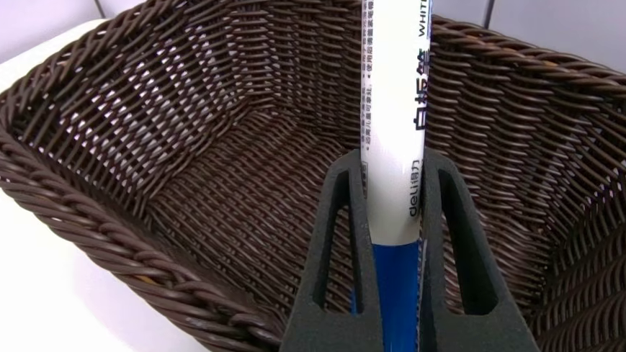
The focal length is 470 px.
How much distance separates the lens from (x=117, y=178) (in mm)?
285

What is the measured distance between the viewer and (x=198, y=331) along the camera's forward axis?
14.7 cm

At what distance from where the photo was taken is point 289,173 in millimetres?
311

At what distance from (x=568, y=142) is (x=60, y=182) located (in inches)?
9.20

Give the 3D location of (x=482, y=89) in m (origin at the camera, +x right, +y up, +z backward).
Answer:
(0.090, 0.046, -0.243)

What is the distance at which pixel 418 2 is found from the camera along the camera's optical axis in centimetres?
9.8

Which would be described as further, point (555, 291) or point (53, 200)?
point (555, 291)

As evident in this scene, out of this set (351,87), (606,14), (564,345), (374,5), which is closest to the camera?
(374,5)

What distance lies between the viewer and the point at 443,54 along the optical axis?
0.246 metres

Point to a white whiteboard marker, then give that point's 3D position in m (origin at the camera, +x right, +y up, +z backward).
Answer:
[396, 69], at (0.018, 0.023, -0.101)

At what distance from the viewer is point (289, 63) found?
0.324 metres

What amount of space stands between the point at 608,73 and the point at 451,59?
0.076 metres

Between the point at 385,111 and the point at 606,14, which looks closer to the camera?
the point at 385,111

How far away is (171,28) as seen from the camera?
0.955 ft

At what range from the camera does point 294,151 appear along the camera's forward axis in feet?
1.063

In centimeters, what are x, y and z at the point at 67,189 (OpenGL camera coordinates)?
(-9.7, -0.6, -19.1)

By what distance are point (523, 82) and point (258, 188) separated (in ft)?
0.556

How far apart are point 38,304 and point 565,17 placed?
31.9cm
